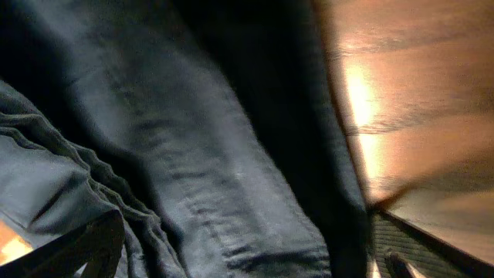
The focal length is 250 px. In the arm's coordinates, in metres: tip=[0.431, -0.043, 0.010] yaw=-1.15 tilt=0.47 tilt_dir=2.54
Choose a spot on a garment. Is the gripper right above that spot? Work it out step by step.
Garment: at (179, 85)
Going straight down, the gripper lands at: (251, 215)
Offset right in the picture ~ -0.031 m
Offset up in the picture ~ 0.046 m
Picture right, in the arm's axes = (cos(yaw), sin(yaw)) = (cos(-1.15), sin(-1.15)) = (0.408, -0.913)
Picture up, in the arm's axes = (-sin(yaw), cos(yaw)) = (0.913, 0.408)
Move = offset right * picture right + offset up * picture up = -0.031 * (0.408, -0.913) + 0.046 * (0.913, 0.408) = (0.029, 0.047) m
Target = tip + move = (0.431, -0.043) + (0.029, 0.047) = (0.460, 0.004) m
Distance to move = sqrt(0.029**2 + 0.047**2) = 0.055 m
Lined up (within 0.02 m)? 0.055 >= 0.02, so no
